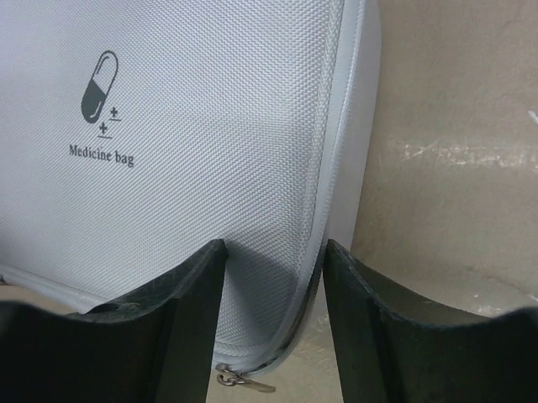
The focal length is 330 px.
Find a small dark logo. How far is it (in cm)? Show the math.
Location: (105, 71)
Edges: (85, 120), (113, 52)
Apparent size = √((113 − 85)² + (120 − 52)²) = 74 px
Physical size ≈ 3.8 cm
Distance = focal length × physical size ÷ apparent size = 330 × 3.8 ÷ 74 = 16.9 cm
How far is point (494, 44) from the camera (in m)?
0.178
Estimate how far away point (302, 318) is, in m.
0.139
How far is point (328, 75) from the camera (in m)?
0.123
